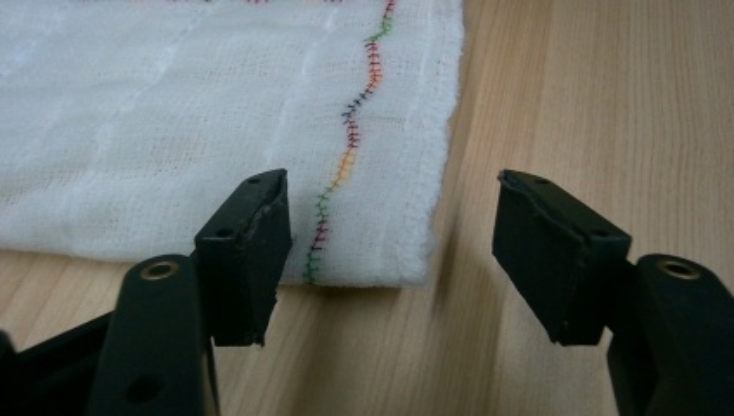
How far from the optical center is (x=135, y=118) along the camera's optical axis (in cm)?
11.5

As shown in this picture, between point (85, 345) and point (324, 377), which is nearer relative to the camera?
point (85, 345)

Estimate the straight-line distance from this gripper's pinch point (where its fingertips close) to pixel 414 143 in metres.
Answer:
0.02

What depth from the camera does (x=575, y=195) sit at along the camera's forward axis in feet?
0.40

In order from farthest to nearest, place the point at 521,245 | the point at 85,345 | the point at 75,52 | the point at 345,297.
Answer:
the point at 75,52
the point at 345,297
the point at 521,245
the point at 85,345

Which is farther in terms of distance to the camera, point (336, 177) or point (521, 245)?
point (336, 177)

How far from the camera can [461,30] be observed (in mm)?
130

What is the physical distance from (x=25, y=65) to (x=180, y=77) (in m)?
0.06

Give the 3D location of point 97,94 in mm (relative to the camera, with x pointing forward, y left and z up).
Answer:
(121, 87, 37)

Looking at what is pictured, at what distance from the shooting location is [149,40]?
0.429 ft

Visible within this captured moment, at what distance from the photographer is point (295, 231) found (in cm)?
10.2

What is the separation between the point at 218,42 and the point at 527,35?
119 mm

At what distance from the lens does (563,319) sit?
74 millimetres

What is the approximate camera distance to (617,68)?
0.14 metres

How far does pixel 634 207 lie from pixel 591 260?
2.82 inches

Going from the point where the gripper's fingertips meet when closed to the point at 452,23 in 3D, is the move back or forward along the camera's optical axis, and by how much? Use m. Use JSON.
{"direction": "forward", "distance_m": 0.023}

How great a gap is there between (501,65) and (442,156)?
0.202 ft

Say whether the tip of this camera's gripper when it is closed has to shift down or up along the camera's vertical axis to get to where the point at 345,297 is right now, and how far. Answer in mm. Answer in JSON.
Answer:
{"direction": "down", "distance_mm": 30}

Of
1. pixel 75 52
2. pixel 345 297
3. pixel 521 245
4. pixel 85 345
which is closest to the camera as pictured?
pixel 85 345

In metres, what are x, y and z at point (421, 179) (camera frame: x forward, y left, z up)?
(0.105, -0.015, 0.008)

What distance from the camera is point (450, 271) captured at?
4.36 inches

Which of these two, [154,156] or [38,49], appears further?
[38,49]

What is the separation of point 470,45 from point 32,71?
0.516 ft

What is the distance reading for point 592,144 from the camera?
0.13 metres

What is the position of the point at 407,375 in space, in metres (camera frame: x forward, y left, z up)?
(0.099, -0.011, -0.044)

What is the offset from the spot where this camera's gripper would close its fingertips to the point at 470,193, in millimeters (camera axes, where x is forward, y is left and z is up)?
(14, -28, 0)

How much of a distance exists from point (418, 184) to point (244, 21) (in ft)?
0.30
